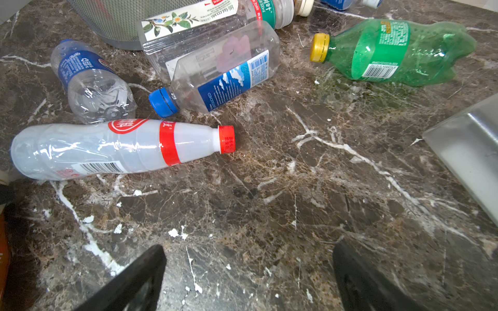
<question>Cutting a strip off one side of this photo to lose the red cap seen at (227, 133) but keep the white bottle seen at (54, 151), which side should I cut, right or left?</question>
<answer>Right.</answer>
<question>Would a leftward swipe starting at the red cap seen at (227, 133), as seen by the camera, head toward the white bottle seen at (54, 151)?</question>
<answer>Yes.</answer>
